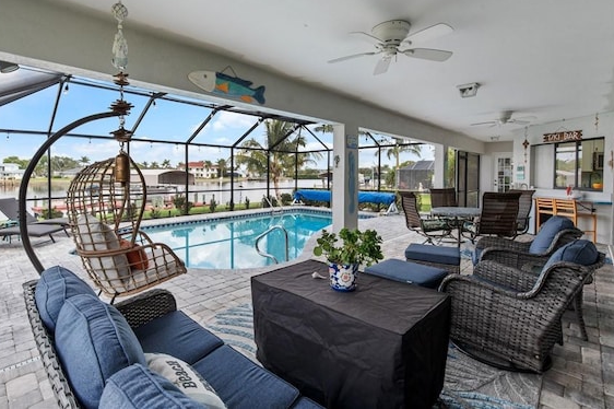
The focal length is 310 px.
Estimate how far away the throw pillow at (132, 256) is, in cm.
254.5
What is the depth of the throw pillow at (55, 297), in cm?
149.3
